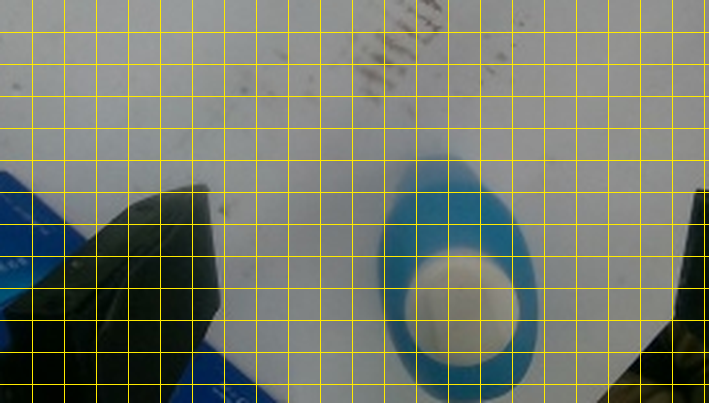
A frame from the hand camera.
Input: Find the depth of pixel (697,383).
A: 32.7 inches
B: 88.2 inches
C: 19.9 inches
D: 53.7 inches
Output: C
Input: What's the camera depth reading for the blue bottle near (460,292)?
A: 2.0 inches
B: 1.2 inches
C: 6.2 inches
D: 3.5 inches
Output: C
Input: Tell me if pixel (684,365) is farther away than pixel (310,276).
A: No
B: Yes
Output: B
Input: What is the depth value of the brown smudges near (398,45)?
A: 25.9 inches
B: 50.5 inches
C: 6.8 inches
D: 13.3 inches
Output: D
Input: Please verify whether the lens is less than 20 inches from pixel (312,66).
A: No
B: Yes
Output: B
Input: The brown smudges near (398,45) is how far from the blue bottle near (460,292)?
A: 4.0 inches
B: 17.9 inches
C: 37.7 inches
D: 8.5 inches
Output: D
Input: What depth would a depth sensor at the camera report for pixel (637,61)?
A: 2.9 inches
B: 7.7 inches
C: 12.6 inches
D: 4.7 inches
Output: C
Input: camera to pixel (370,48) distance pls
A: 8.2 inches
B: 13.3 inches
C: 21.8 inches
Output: B
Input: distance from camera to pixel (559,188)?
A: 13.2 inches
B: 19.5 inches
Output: A
